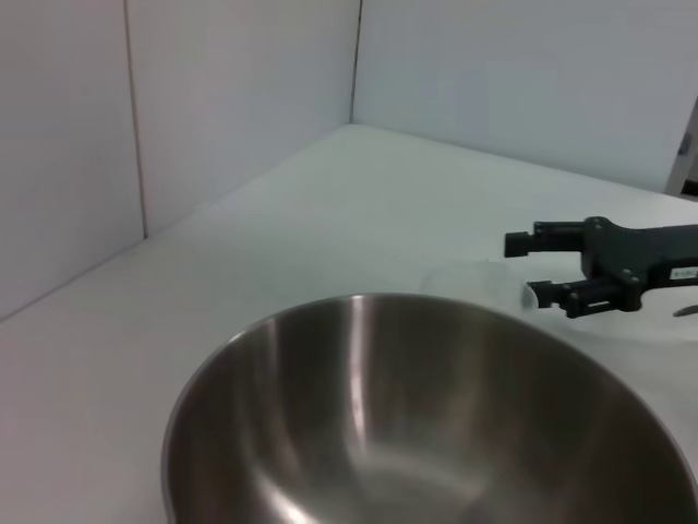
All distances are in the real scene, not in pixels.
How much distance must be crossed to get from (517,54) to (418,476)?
552 mm

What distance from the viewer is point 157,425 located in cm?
40.3

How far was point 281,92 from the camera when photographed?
28.05 inches

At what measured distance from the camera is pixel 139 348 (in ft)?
1.517

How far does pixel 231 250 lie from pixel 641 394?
34.3 cm

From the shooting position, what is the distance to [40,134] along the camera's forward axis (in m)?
0.456

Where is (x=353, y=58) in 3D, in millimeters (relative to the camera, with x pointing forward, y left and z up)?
(843, -15, 261)

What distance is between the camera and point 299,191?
699 millimetres

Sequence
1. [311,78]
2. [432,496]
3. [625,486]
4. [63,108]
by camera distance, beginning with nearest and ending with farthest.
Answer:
[625,486], [432,496], [63,108], [311,78]

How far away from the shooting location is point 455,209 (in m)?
0.690

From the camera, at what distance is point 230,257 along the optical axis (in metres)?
0.576

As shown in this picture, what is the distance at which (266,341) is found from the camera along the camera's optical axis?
346mm

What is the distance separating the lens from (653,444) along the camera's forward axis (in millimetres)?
307

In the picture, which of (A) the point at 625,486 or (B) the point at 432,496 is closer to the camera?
(A) the point at 625,486

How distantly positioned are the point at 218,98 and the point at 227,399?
370 mm

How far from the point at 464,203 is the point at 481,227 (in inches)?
2.09

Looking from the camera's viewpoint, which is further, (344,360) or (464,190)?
(464,190)

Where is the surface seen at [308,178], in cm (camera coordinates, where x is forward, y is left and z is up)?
(72.8, 3.7, 9.5)

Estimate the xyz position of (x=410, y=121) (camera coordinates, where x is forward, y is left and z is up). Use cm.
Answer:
(86.0, -8.9, 18.5)

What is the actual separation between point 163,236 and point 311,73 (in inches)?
10.98

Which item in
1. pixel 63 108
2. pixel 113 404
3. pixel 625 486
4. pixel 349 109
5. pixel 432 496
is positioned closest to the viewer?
pixel 625 486

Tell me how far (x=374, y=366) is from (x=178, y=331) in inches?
6.65

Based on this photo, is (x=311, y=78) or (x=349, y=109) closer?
(x=311, y=78)
